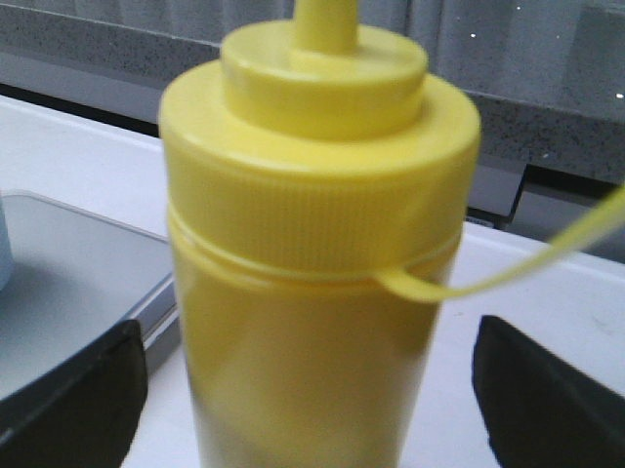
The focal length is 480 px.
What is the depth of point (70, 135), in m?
0.46
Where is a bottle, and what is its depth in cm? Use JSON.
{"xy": [313, 245], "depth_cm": 7.6}
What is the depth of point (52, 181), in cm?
38.4
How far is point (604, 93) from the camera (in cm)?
32.6
